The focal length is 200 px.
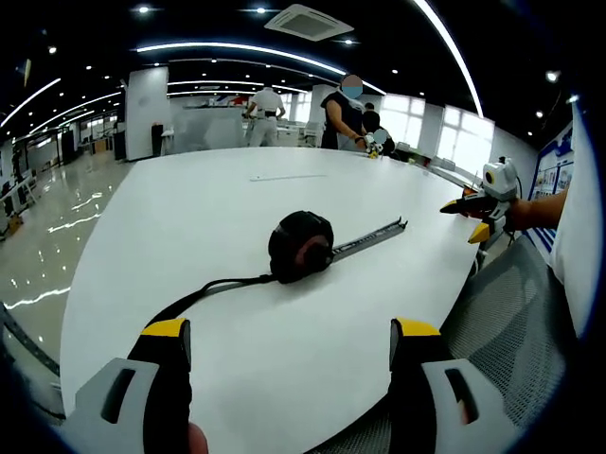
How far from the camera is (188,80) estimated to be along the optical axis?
12.959 ft

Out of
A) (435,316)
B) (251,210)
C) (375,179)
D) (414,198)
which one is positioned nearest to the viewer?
(435,316)

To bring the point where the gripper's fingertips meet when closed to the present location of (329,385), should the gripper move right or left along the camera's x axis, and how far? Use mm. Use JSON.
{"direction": "right", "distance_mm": 26}

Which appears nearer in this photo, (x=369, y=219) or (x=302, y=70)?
(x=369, y=219)

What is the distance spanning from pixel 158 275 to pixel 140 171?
690 mm

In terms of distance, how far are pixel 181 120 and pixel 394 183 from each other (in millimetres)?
1206

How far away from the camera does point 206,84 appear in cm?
460.0

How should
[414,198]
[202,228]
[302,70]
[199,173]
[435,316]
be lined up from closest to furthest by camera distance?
[435,316], [202,228], [199,173], [414,198], [302,70]

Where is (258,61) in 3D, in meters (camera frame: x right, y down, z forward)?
(-1.022, -4.307, 3.661)

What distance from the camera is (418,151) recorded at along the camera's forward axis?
4.549 metres

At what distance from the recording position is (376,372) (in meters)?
0.160

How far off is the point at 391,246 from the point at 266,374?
1.056 feet

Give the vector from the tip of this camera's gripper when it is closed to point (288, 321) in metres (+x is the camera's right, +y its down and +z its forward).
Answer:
(-0.015, 0.042, 0.093)

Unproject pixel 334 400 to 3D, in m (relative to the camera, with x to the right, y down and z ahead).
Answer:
(0.034, 0.157, 0.134)

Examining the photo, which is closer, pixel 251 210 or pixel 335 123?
pixel 251 210

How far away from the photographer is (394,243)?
0.379 metres

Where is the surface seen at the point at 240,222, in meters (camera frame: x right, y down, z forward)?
(-0.110, -0.016, 0.375)

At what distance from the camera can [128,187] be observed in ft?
1.560

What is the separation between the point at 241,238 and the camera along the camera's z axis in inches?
13.00

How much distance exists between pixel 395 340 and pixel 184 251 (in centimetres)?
30.4

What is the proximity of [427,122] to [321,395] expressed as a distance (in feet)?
21.149

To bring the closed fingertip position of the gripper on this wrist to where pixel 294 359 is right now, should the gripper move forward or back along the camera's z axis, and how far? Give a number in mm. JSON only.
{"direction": "forward", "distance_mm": 53}

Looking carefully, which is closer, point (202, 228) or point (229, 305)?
point (229, 305)

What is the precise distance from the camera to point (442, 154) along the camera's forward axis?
4.250m

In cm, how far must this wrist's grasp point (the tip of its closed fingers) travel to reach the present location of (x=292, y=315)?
10.8

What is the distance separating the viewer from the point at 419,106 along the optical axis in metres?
4.249

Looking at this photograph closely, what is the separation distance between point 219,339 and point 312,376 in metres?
0.102
